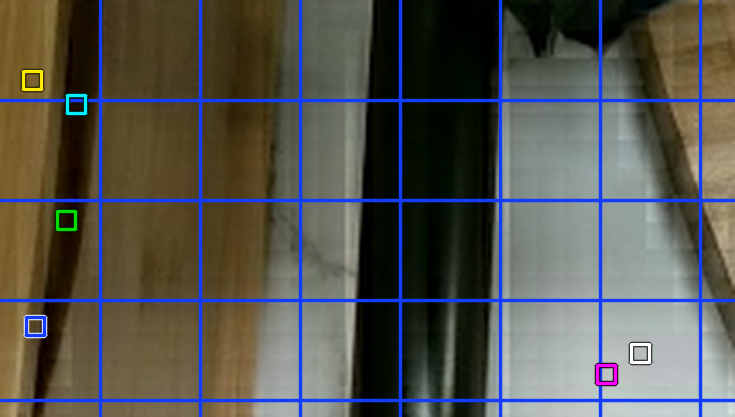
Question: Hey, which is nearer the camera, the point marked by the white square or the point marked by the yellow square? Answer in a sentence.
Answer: Checking the point marked by the white square against the point marked by the yellow square, the one with less depth is the point marked by the yellow square.

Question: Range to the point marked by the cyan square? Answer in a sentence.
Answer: Measured from the camera, the point marked by the cyan square is 14.0 cm away.

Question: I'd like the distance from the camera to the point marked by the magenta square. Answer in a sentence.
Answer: The point marked by the magenta square is at a depth of 21.8 cm.

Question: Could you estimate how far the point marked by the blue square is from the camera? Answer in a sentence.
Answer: The range from the camera to the point marked by the blue square is 12.9 cm.

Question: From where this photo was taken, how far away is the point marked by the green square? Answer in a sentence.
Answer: From the lens, the point marked by the green square is about 13.8 cm away.

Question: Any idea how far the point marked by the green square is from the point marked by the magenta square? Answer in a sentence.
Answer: distance from the point marked by the green square to the point marked by the magenta square is roughly 12.4 cm

